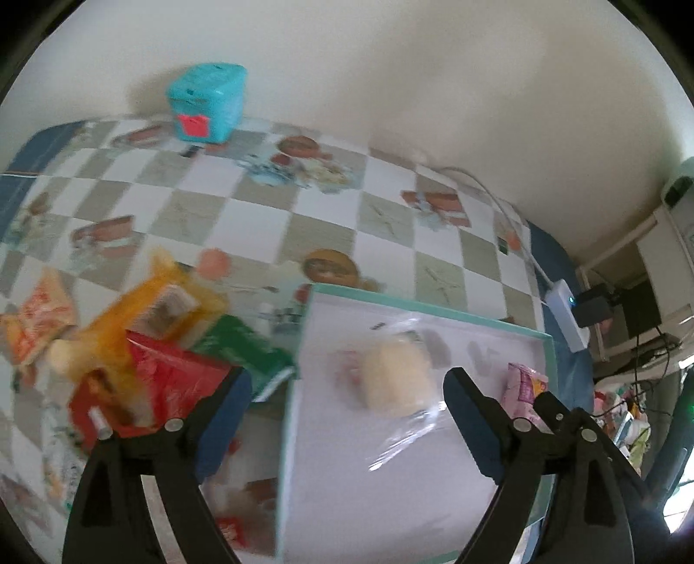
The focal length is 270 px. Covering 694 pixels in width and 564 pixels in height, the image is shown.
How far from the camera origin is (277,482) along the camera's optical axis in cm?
15.7

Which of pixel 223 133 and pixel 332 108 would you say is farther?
pixel 332 108

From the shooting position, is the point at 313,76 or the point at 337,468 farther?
the point at 313,76

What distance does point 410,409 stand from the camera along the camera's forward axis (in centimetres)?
17.4

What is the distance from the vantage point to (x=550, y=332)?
0.994 ft

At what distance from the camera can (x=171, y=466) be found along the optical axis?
50mm

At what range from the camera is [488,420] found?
71 mm

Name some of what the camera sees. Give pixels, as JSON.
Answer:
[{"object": "clear-wrapped bun", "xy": [397, 378]}]

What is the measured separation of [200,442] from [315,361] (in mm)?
138

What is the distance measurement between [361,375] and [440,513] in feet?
0.529

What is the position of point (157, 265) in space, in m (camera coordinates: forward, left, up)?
(0.151, 0.132, 0.023)

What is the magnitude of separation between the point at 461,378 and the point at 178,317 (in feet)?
0.555

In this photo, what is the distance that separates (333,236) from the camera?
0.251 m

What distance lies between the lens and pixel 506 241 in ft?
1.103

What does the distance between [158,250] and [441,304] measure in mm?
277

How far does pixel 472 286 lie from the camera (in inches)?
11.06

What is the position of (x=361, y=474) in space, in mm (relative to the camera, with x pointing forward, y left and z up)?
(174, -12, -136)

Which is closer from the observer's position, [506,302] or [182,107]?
[182,107]
